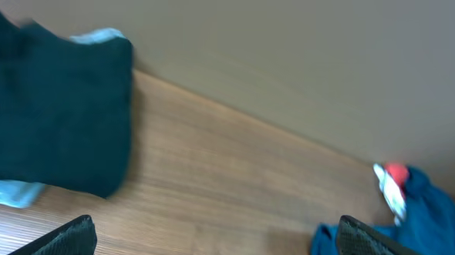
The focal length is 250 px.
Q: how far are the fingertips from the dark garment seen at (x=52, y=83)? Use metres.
0.336 m
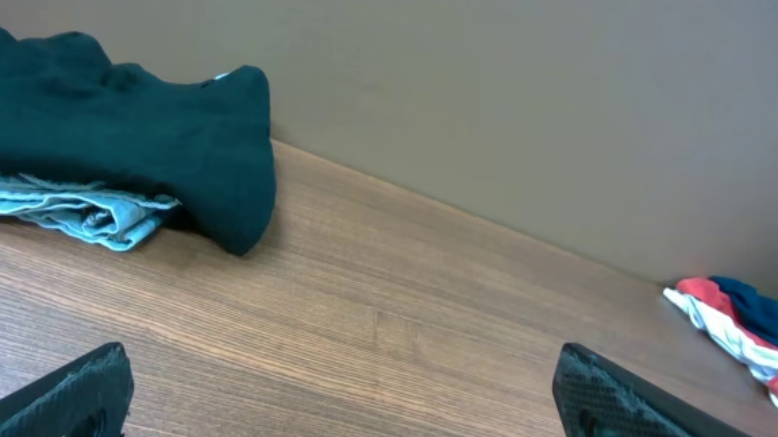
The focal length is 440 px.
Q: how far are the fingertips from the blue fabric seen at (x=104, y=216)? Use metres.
0.299 m
